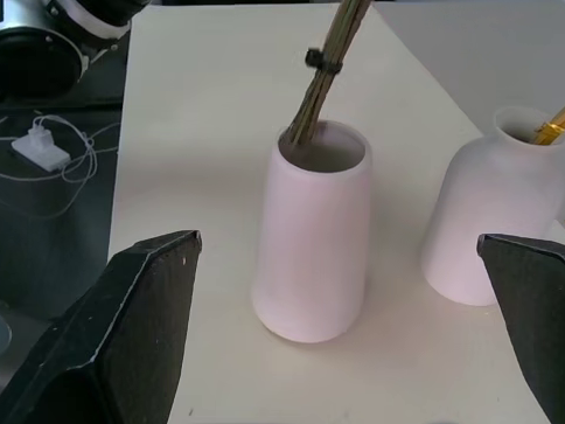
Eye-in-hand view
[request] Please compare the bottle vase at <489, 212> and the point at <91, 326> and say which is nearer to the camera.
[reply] the point at <91, 326>
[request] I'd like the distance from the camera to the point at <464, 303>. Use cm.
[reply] 33.3 centimetres
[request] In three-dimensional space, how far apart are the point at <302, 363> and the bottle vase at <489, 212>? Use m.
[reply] 0.151 metres
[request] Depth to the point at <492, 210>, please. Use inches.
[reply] 10.5 inches
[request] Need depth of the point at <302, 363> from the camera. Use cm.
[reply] 30.0 centimetres
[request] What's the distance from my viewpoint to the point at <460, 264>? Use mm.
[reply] 308 millimetres
